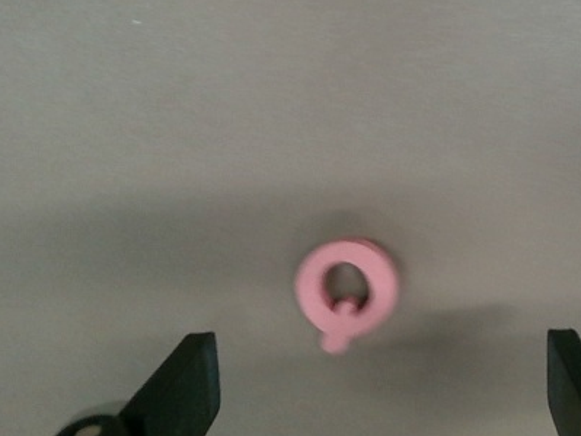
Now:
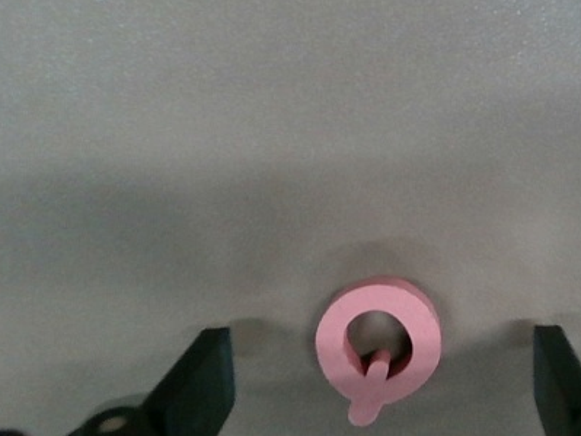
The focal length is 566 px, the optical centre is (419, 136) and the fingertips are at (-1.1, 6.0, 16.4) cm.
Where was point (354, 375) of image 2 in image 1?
[327, 313]
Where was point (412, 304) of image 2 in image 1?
[375, 259]
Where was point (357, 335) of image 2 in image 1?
[331, 282]
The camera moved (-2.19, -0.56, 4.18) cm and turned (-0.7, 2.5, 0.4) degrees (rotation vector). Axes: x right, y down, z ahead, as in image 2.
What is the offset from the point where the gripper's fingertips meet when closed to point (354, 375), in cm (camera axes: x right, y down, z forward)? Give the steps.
Same point in image 1: (327, 313)
Lens distortion: small
Corrected for the turn = (327, 313) rotated by (0.7, -2.5, -0.4) degrees = (303, 308)
Shift in y = 308 - 375 = -67 px
Pixels from centre = 308 - 136 = 172 px
Depth = (focal length × move down - pixels from centre × move ahead) / shift = (566 × (-0.56) - 172 × 4.18) / (-67) = (-316.96 - 718.96) / (-67) = -1035.92 / (-67) = 15.5 cm
Right of the camera = (x - centre x) × depth / focal length = (354 - 419) × 15.5 / 566 = -1.8 cm
Down from the camera = (y - centre y) × depth / focal length = (375 - 136) × 15.5 / 566 = 6.5 cm
From the fingertips = (right, down, depth) - fingertips = (-1.8, 6.5, 15.5) - (-1.1, 6.0, 16.4) = (-0.7, 0.5, -0.9) cm
If I closed now, would that point be between the fingertips? yes
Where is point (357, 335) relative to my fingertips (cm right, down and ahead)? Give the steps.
Same point in image 1: (331, 282)
Lens distortion: small
Corrected for the turn = (331, 282) rotated by (0.7, -2.5, -0.4) degrees = (307, 276)
Shift in y = 276 - 335 = -59 px
Pixels from centre = 276 - 136 = 140 px
Depth = (focal length × move down - pixels from centre × move ahead) / shift = (566 × (-0.56) - 140 × 4.18) / (-59) = (-316.96 - 585.2) / (-59) = -902.16 / (-59) = 15.3 cm
Right of the camera = (x - centre x) × depth / focal length = (357 - 419) × 15.3 / 566 = -1.7 cm
Down from the camera = (y - centre y) × depth / focal length = (335 - 136) × 15.3 / 566 = 5.4 cm
From the fingertips = (right, down, depth) - fingertips = (-1.7, 5.4, 15.3) - (-1.1, 6.0, 16.4) = (-0.6, -0.6, -1.1) cm
If I closed now, would that point be between the fingertips? yes
